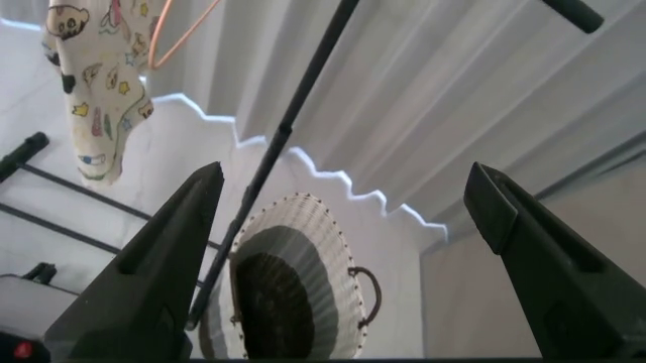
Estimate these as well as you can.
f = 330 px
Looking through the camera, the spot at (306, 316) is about 1.02 m away.
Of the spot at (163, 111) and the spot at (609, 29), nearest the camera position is the spot at (609, 29).
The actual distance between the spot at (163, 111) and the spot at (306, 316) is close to 1.00 m.
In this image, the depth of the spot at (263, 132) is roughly 1.44 m.
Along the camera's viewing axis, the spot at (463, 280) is 1.28 m out.
